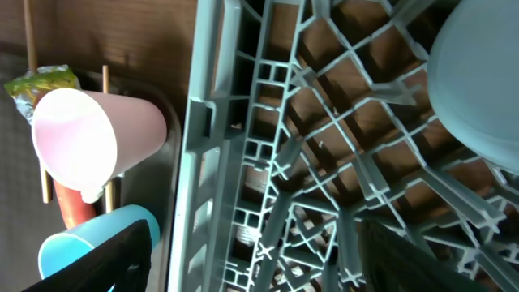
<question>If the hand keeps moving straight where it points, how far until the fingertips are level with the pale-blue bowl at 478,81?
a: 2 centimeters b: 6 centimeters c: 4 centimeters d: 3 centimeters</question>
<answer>b</answer>
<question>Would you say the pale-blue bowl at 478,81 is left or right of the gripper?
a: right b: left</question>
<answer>a</answer>
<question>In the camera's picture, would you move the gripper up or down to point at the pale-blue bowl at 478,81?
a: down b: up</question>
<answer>b</answer>
